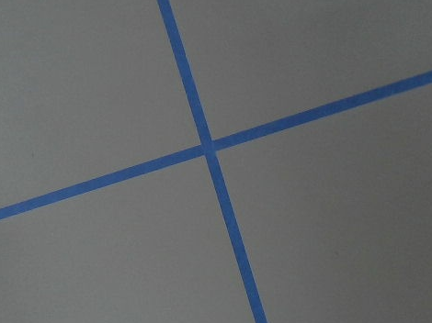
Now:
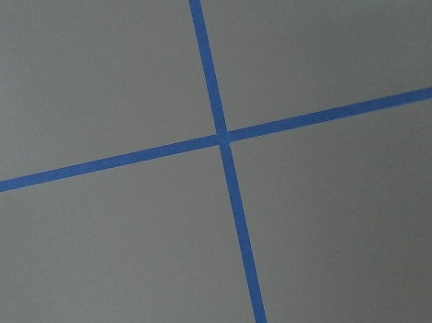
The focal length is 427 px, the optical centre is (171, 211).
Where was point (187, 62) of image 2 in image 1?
[165, 74]
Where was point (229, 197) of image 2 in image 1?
[220, 207]
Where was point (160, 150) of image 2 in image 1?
[146, 166]
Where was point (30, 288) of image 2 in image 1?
[32, 314]
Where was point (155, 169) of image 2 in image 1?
[143, 185]
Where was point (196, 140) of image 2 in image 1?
[181, 152]
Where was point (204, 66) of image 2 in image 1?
[182, 76]
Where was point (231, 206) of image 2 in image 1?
[222, 216]
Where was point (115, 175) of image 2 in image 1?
[104, 195]
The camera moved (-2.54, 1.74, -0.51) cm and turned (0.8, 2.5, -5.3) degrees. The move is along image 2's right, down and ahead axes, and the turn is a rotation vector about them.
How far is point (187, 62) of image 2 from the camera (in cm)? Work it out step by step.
In image 1: (165, 74)
Lens distortion: small
Corrected for the turn = (165, 74) rotated by (-0.8, -2.5, 5.3) degrees = (159, 80)
Disparity in x = 159 - 187 = -28 px
Pixels from centre = 159 - 171 = -12 px
Depth = (focal length × move right - pixels from centre × move ahead) / disparity = (427 × (-2.54) - (-12) × (-0.51)) / (-28) = (-1084.58 - 6.12) / (-28) = -1090.7 / (-28) = 39.0 cm
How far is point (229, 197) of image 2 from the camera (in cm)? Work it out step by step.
In image 1: (220, 207)
Lens distortion: small
Corrected for the turn = (220, 207) rotated by (-0.8, -2.5, 5.3) degrees = (201, 217)
Disparity in x = 201 - 229 = -28 px
Pixels from centre = 201 - 171 = 30 px
Depth = (focal length × move right - pixels from centre × move ahead) / disparity = (427 × (-2.54) - 30 × (-0.51)) / (-28) = (-1084.58 - (-15.3)) / (-28) = -1069.28 / (-28) = 38.2 cm
